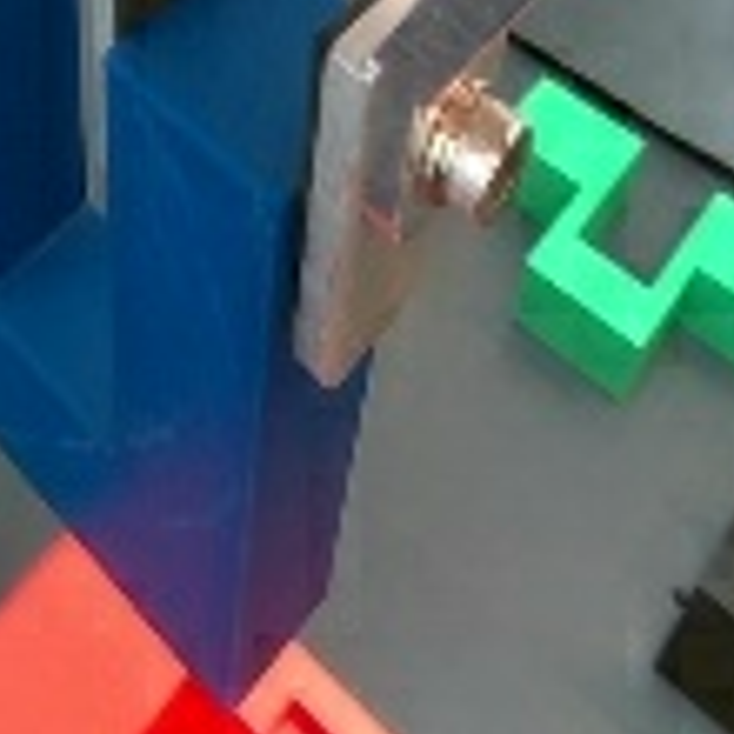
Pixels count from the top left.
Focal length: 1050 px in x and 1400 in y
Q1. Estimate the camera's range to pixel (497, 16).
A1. Approximately 11.9 centimeters.

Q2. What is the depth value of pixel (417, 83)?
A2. 11.8 centimeters, roughly.

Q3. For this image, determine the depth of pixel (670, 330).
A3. Around 54.7 centimeters.

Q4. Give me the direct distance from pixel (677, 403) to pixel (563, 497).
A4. About 7.5 centimeters apart.

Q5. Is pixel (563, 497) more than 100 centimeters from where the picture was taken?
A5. No

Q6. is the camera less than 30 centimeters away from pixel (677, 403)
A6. No

